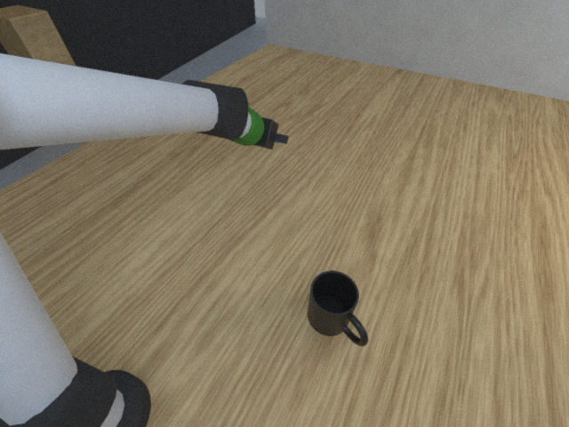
the mug located at x=335, y=300 distance to camera (mm):
445
estimated depth of the surface at x=330, y=304 (mm):
440
the surface at x=346, y=286 vs the surface at x=489, y=245 farther:
surface at x=489, y=245
d(the surface at x=74, y=105, the mug located at x=335, y=300) (mm):
402
closest between the surface at x=48, y=366 and the surface at x=74, y=105:
surface at x=74, y=105
deeper of the surface at x=22, y=395 and the surface at x=13, y=145:
surface at x=22, y=395
